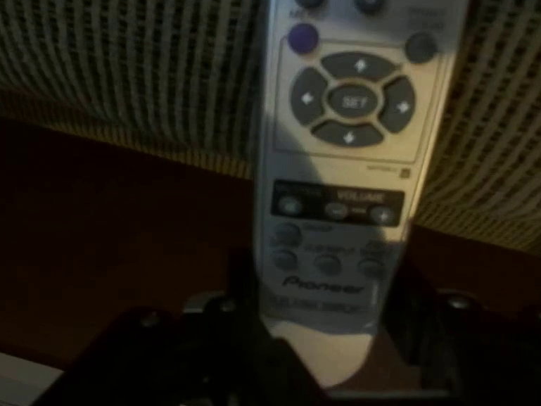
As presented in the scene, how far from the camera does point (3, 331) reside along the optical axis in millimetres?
386

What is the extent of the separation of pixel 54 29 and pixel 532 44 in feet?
0.430

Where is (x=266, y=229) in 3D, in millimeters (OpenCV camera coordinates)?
(-1, 7, 141)

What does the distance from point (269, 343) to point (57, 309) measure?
333 millimetres

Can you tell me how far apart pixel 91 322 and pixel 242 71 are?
0.972 feet

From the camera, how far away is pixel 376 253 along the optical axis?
0.468 ft

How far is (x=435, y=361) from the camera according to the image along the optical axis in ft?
0.415

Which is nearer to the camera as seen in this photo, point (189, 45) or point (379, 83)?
point (379, 83)

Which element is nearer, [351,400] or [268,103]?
[351,400]

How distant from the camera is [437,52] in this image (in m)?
0.118

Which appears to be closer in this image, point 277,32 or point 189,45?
point 277,32

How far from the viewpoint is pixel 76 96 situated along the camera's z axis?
0.180m

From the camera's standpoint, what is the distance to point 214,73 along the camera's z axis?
0.157m

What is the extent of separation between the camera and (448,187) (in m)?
0.182

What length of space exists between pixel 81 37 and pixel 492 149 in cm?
12.8

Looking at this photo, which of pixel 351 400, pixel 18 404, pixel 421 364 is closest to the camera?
pixel 351 400

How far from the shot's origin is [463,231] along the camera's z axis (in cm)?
32.0

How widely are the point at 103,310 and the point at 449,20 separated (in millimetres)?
342

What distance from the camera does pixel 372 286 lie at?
0.148m

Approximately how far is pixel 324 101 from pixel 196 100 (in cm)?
5.8

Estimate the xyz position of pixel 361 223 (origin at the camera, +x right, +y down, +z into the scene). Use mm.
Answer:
(24, 5, 138)

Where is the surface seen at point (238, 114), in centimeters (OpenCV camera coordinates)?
(-1.1, -3.0, 17.3)

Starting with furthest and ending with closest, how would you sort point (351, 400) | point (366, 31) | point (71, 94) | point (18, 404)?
1. point (18, 404)
2. point (71, 94)
3. point (366, 31)
4. point (351, 400)
